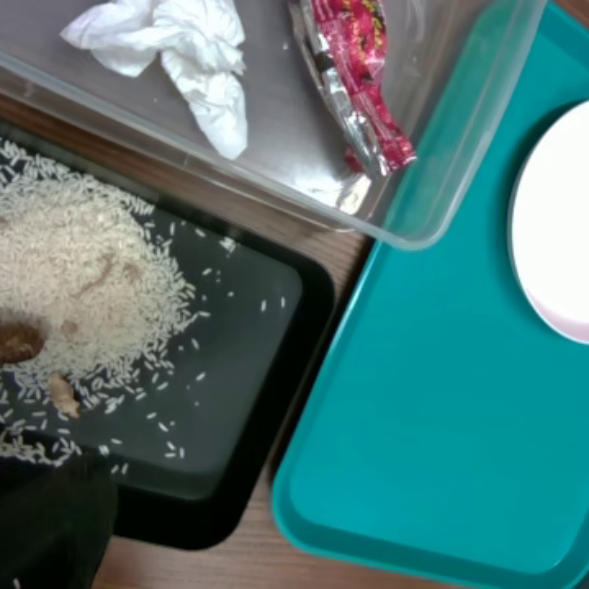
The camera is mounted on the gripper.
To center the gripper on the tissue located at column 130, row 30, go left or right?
left
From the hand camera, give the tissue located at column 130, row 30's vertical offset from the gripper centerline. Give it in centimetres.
up by 7.5 cm
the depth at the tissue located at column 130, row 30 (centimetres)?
roughly 25.4 cm
